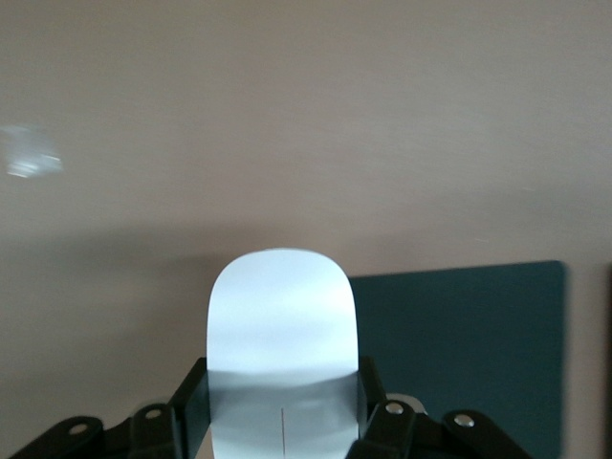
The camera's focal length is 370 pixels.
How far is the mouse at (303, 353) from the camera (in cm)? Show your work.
Physical span: about 5.8 cm
Opposite edges: (207, 353), (358, 353)
Span in pixels = 358 - 207 = 151 px
Depth = focal length * physical span / span in pixels = 370 * 5.8 / 151 = 14.2 cm
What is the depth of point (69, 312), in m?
0.240
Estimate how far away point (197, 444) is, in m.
0.131
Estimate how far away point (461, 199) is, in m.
0.258
